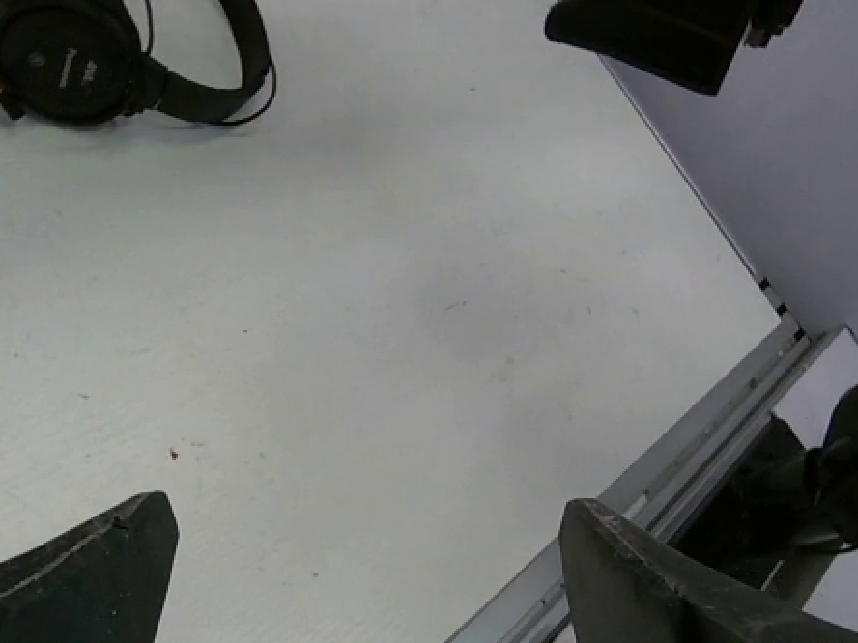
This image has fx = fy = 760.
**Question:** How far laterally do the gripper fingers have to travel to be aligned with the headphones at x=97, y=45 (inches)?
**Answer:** Left 5.4 inches.

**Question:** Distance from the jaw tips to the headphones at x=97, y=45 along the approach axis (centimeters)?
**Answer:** 28.9 centimeters.

